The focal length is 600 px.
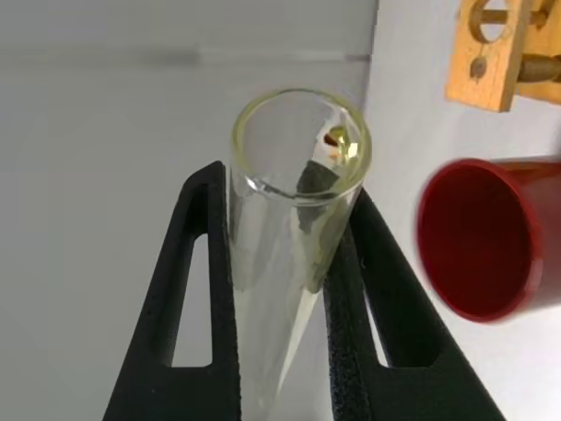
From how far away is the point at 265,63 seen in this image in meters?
0.456

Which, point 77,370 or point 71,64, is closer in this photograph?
point 71,64

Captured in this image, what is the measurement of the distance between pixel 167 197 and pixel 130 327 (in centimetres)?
11.7

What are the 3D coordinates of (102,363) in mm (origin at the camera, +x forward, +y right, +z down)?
(486, -150, 128)

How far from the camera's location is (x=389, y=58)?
47.1cm

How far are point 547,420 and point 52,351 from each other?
1.162 ft

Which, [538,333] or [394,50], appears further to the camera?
[394,50]

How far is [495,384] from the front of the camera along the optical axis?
416mm

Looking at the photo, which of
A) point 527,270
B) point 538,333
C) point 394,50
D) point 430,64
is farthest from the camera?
point 394,50

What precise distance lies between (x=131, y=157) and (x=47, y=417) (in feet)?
0.767

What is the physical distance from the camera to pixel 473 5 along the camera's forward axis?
28.2cm

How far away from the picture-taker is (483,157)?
1.319ft

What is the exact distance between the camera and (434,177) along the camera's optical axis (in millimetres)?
317

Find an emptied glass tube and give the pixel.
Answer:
(292, 219)

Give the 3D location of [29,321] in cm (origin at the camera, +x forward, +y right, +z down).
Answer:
(44.1, -19.4, 8.5)

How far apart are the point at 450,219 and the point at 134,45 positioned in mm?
236

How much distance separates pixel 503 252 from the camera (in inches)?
13.85

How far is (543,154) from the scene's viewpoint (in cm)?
36.2

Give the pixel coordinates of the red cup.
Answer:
(524, 235)
